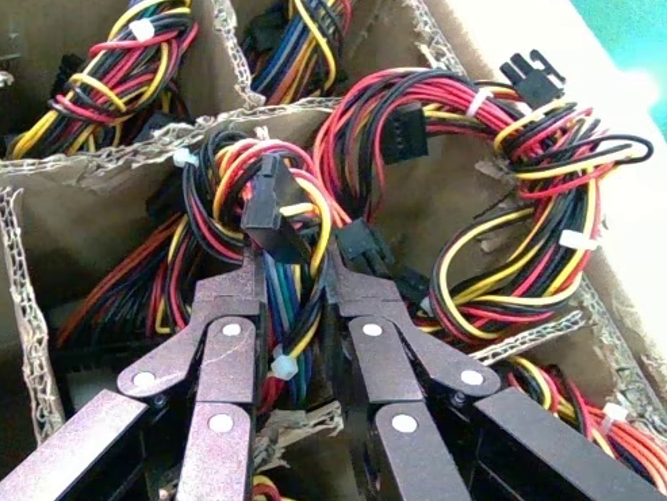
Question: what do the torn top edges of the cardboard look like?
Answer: they're ragged, with the wavy corrugated layer showing.

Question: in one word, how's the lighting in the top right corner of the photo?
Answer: overexposed

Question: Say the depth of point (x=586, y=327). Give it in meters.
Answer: 0.198

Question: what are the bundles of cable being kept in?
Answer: they're in a cardboard box split into compartments.

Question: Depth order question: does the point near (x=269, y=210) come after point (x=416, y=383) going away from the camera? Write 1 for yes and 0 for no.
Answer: 1

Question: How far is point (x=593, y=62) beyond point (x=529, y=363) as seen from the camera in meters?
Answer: 0.117

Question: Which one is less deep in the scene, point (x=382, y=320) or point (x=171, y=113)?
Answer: point (x=382, y=320)

